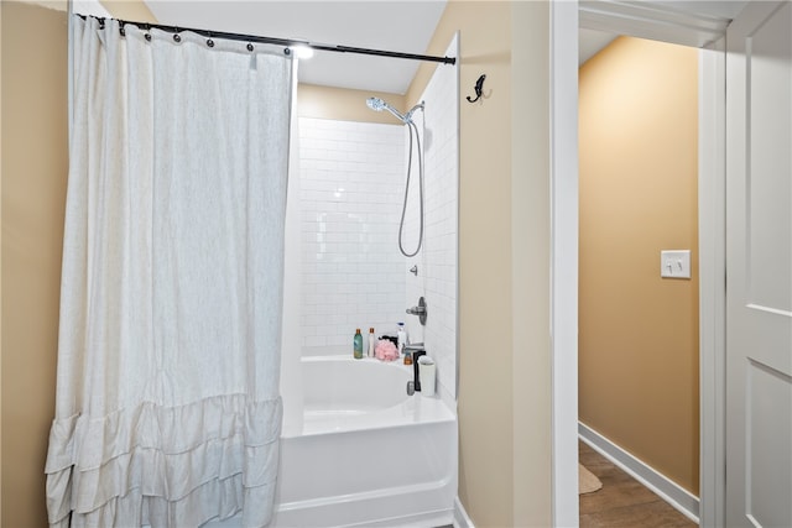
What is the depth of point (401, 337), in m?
2.65
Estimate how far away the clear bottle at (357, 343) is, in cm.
263.5
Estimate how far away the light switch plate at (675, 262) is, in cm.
173.3
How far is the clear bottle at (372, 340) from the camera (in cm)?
268.8
